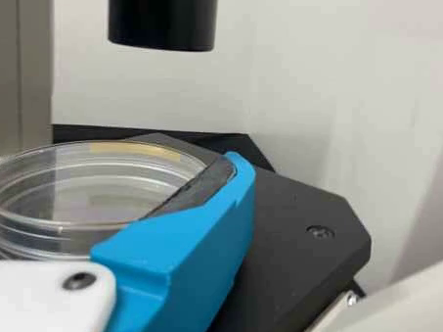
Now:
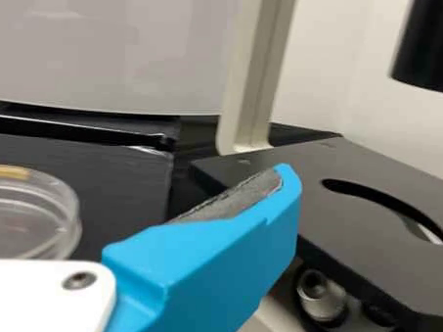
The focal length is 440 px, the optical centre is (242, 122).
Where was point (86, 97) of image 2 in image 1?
out of view
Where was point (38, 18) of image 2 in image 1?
out of view
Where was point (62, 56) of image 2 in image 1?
out of view
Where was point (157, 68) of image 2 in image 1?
out of view
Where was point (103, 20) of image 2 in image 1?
out of view
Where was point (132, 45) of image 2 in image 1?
out of view
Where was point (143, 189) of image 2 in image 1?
out of view
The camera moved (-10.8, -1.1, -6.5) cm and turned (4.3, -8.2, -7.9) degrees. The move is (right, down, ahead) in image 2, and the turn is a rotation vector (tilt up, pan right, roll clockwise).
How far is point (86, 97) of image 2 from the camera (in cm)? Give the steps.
Same point in image 1: out of view, so can't triangulate
Depth ~ 40.6 cm
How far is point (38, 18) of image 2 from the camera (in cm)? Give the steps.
Same point in image 1: out of view, so can't triangulate
Depth ~ 37.5 cm
